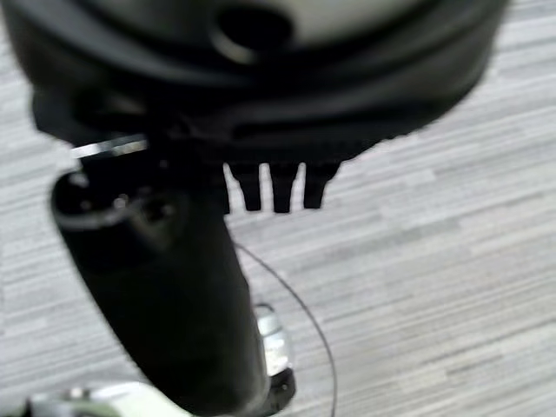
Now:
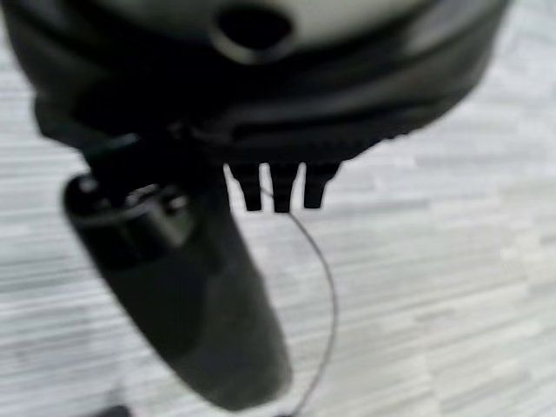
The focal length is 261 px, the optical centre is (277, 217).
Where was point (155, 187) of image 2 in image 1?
on the gripper
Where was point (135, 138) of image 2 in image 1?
on the gripper
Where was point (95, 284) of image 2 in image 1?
[107, 366]
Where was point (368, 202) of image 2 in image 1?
[369, 245]
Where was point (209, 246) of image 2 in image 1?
on the gripper
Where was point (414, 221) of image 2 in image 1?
[429, 258]
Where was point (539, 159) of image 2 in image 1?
out of view
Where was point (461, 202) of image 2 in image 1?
[493, 226]
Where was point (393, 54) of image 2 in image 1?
on the gripper
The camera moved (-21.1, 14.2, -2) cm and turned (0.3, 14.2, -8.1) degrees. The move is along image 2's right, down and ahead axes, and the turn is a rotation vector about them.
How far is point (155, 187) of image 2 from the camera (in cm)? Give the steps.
Same point in image 1: it moves with the camera, so can't triangulate
Estimated depth ≈ 8.1 cm
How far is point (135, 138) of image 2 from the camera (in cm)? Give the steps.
Same point in image 1: it moves with the camera, so can't triangulate
Estimated depth ≈ 6.9 cm
